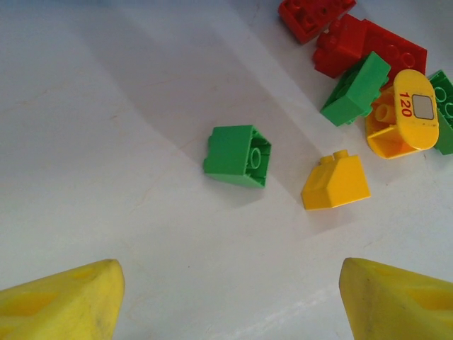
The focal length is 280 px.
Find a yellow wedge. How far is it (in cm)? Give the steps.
Location: (336, 182)
Endpoints: (302, 189), (364, 171)
Apparent size = √((364 - 302)² + (189 - 171)²) = 65 px
Real size ≈ 4.2 cm
Distance from the camera = focal length × real size / apparent size = 280 × 4.2 / 65 = 18.1 cm
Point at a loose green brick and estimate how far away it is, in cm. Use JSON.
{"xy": [237, 156], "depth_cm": 16.4}
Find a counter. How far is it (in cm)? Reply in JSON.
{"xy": [106, 106], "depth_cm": 17.6}
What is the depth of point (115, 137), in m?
0.174
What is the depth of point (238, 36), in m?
0.212
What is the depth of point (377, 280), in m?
0.072
